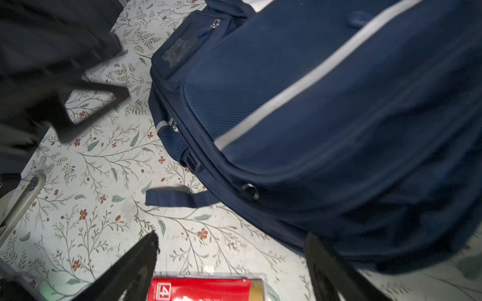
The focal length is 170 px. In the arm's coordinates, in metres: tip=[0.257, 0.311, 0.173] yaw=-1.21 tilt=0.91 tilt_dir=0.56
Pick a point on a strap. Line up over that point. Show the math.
Strap: at (168, 198)
Going straight down, the gripper lands at: (259, 232)
Gap right in the image ~ -0.140 m
Gap up in the image ~ 0.048 m
Image right, in the arm's axes = (cos(yaw), sin(yaw)) = (cos(-1.21), sin(-1.21)) = (0.353, -0.936)
Image up, in the arm's axes = (-sin(yaw), cos(yaw)) = (0.936, 0.353)
Move = gap right * image right + gap up * image up = -0.140 * (0.353, -0.936) + 0.048 * (0.936, 0.353) = (-0.004, 0.148) m
New position = tip + move = (0.257, 0.311) + (-0.004, 0.148) = (0.253, 0.459) m
Distance to move = sqrt((-0.004)**2 + 0.148**2) = 0.148 m
Lined up before the move (within 0.02 m)? 0.148 >= 0.02, so no
